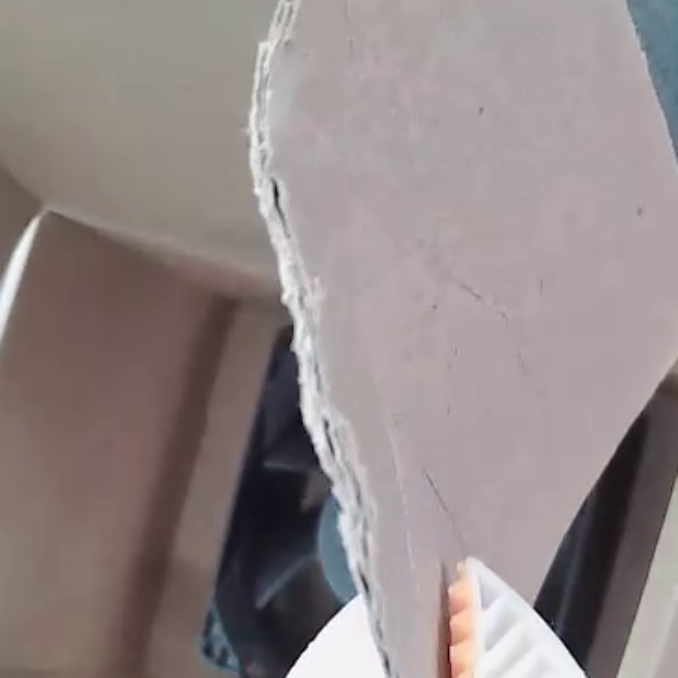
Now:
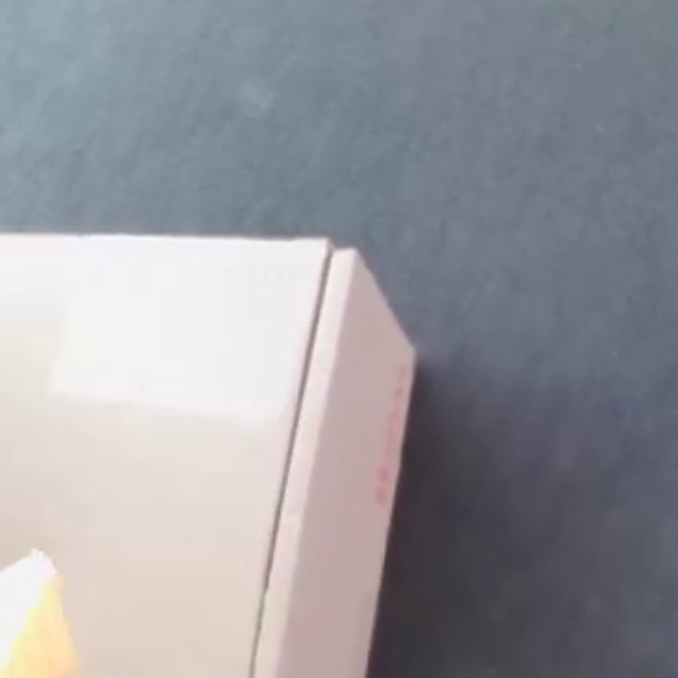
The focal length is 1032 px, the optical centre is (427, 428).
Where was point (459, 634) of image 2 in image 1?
out of view
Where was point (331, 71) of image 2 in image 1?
[643, 17]
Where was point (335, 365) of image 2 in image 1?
out of view
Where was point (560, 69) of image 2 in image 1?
out of view
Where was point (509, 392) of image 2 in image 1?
out of view
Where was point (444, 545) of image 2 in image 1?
out of view
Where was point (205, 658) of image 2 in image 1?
out of view
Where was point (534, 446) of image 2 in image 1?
out of view
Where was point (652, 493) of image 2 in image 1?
out of view
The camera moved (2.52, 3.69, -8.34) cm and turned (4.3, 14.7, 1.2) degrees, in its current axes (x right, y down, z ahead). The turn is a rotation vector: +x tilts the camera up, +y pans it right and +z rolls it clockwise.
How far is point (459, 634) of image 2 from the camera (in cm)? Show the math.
In image 1: out of view, so can't triangulate
Depth by eye ≈ 31.1 cm
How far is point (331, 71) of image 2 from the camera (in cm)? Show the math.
In image 1: (643, 17)
Lens distortion: too large to triangulate
Depth by eye ≈ 37.2 cm
